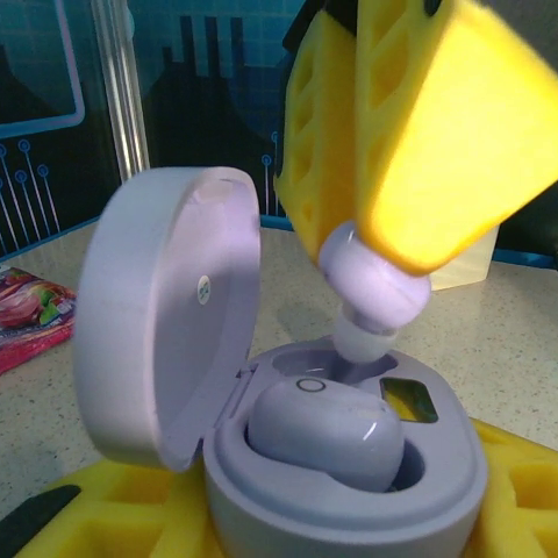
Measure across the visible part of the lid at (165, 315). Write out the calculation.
Actual size ≈ 3.5 cm
Opposite edges: (151, 465), (180, 169)
Size in the image = √((180 − 151)² + (465 − 169)²) = 297 px
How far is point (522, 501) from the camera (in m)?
0.065
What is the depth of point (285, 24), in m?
0.660
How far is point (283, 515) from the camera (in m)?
0.048
